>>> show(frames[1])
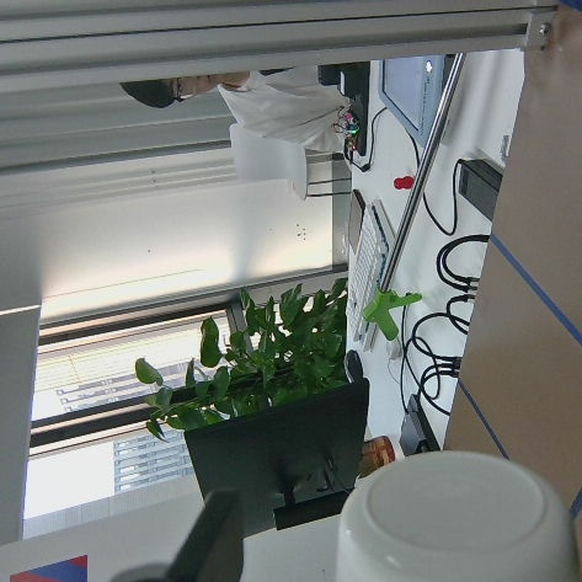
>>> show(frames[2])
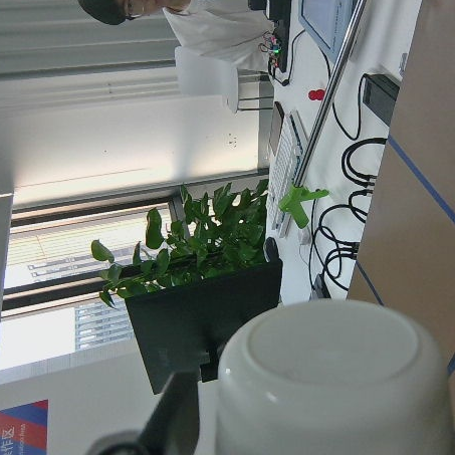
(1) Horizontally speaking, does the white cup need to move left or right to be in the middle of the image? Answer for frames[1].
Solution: Left
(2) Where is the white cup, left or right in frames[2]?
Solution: Right
